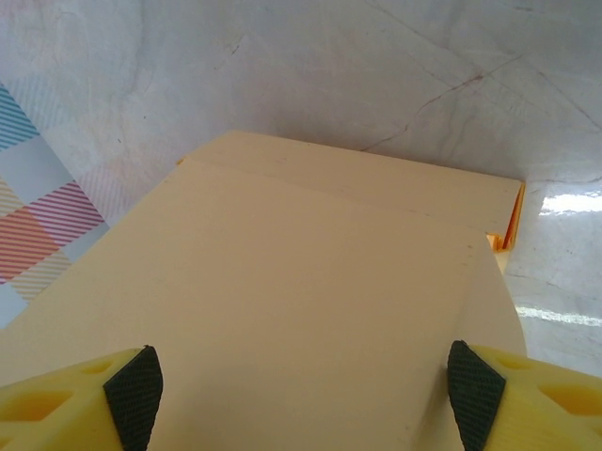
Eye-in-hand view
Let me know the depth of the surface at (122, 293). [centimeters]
13.2 cm
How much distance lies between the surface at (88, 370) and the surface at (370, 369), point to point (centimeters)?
6.6 cm
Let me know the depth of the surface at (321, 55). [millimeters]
166 mm
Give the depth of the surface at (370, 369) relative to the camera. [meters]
0.095 m
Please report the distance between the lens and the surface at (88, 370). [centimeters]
7.7 cm
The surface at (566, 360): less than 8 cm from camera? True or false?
false
